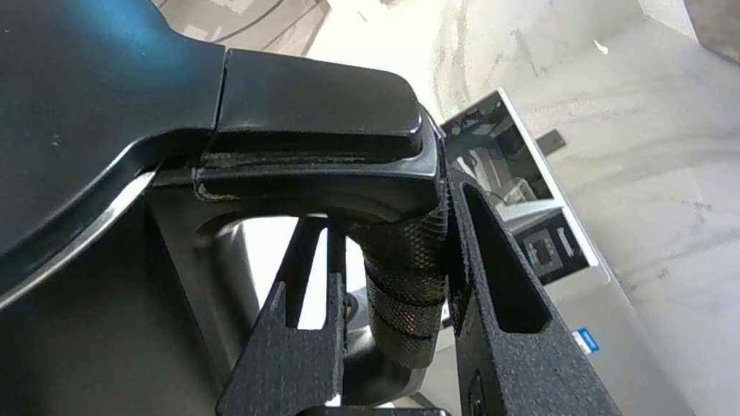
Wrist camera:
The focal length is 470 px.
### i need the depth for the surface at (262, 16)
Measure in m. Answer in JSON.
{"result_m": 1.318}

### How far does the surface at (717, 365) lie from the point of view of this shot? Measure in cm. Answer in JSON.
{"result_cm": 67.2}

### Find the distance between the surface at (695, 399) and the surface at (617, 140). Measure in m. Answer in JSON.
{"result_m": 0.619}

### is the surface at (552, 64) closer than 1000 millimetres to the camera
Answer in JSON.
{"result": false}

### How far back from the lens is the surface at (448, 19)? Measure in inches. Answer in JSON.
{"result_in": 56.7}

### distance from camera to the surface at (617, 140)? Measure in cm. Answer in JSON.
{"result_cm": 109.5}

